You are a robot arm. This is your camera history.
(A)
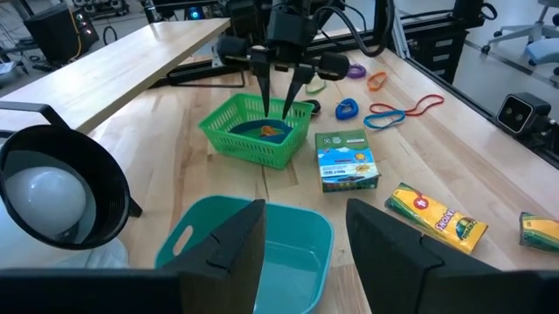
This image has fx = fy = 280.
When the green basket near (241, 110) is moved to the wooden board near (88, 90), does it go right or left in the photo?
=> Left.
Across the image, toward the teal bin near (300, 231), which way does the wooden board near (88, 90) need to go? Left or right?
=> Right.
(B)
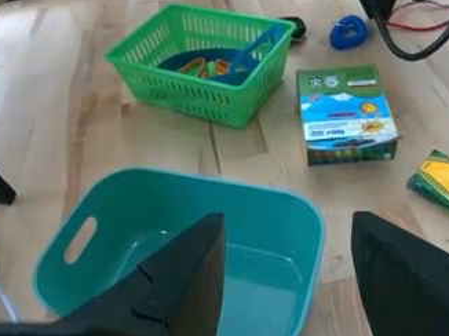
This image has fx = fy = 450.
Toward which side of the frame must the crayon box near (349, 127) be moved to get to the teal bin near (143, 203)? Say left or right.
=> Left.
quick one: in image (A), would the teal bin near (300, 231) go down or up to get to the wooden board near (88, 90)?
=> Up.
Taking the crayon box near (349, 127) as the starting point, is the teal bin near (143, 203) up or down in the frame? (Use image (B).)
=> Down.
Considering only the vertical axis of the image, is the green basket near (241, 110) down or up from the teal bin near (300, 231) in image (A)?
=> Up.
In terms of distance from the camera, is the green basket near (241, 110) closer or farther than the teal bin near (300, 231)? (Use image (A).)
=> Farther.
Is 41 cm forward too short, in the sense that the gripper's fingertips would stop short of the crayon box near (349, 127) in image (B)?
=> No.
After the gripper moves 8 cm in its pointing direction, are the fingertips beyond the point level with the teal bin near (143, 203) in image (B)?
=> No.
